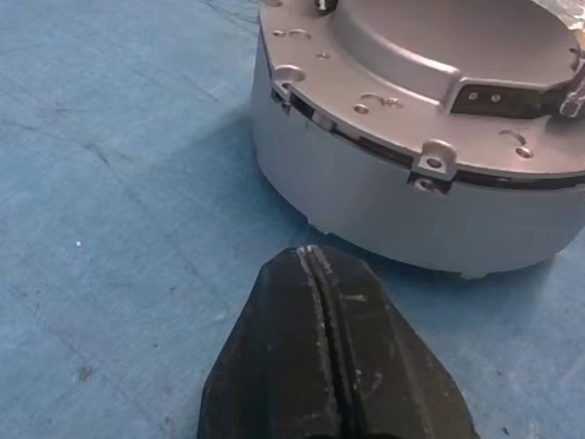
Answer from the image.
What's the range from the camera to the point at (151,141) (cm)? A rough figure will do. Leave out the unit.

15

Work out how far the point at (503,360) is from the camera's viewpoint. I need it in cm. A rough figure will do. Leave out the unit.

12

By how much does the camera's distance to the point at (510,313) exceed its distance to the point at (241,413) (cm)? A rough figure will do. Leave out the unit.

7

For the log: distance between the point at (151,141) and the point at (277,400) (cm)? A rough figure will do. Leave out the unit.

10

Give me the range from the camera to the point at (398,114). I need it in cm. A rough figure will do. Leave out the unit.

11

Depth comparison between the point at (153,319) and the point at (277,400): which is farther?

point at (153,319)

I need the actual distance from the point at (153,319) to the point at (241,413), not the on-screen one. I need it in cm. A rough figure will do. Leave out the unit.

5

